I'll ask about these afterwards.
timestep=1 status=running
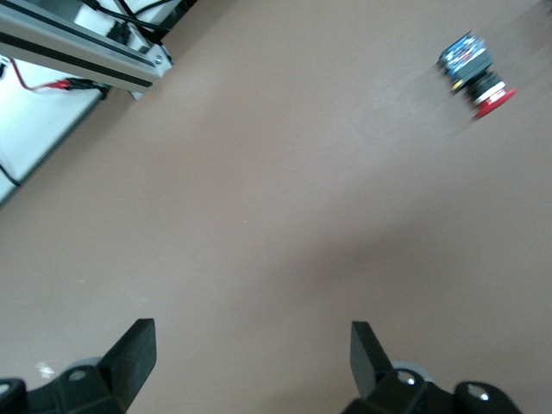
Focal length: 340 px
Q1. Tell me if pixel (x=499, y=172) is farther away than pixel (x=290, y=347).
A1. no

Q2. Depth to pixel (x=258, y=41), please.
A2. 41.8 centimetres

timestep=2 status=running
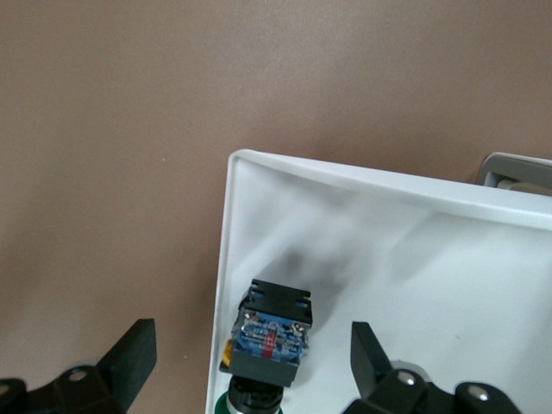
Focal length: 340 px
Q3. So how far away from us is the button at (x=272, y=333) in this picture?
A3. 16.2 centimetres

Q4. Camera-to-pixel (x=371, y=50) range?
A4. 21.2 centimetres

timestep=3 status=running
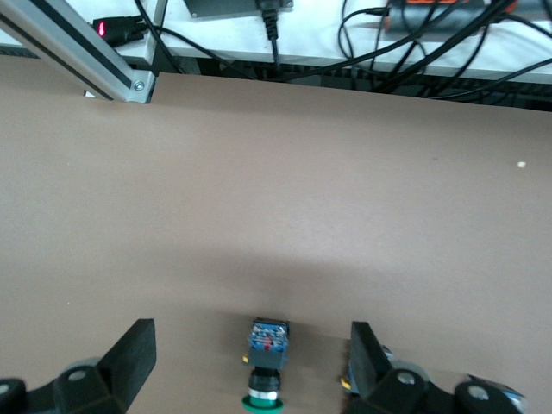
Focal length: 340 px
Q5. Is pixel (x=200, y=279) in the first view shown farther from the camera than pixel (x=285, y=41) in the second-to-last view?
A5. yes

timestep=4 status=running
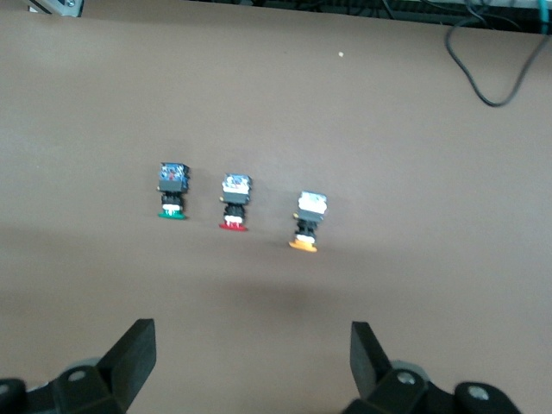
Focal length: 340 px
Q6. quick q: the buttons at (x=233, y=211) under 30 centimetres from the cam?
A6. no

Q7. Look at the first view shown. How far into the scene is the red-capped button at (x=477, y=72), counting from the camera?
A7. 33.2 centimetres

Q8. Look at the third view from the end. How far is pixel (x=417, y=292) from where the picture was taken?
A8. 18.5 centimetres

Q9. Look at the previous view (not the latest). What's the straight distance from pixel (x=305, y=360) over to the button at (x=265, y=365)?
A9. 4.5 centimetres

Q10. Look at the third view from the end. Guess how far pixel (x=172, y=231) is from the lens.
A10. 25.7 centimetres

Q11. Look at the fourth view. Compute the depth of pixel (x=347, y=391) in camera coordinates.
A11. 48.4 centimetres

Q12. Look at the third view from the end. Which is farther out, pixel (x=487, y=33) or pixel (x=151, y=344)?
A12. pixel (x=487, y=33)

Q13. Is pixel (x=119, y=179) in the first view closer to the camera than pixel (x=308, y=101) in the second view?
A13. no

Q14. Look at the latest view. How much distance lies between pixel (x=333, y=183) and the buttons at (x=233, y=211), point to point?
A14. 14.9 centimetres

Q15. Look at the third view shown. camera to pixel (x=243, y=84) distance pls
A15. 36.7 centimetres

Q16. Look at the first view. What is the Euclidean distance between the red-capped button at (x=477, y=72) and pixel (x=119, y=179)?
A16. 48.3 centimetres

